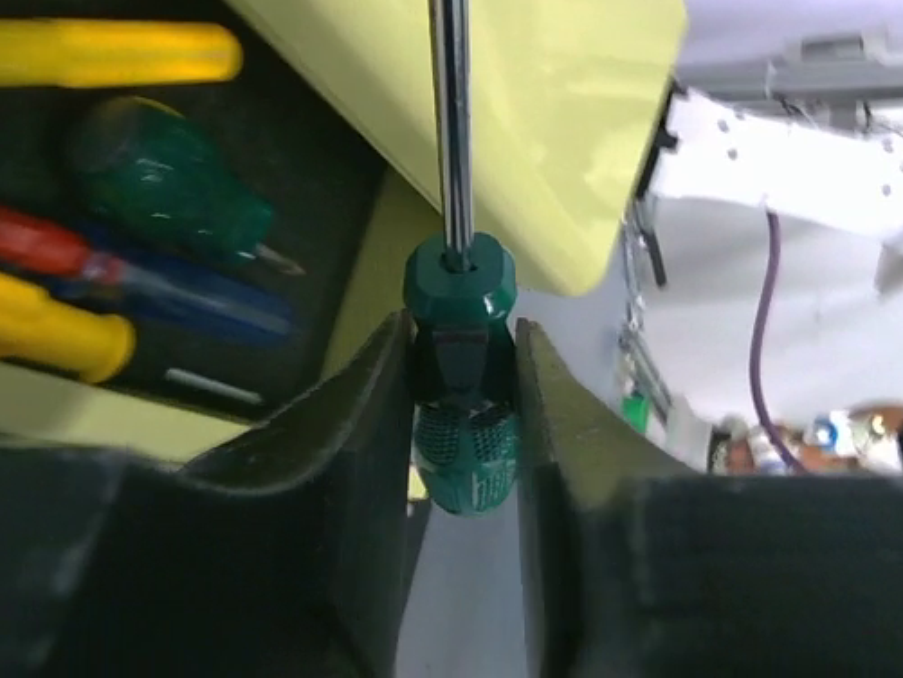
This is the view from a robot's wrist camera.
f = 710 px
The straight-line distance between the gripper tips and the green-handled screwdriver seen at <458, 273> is 24 mm.
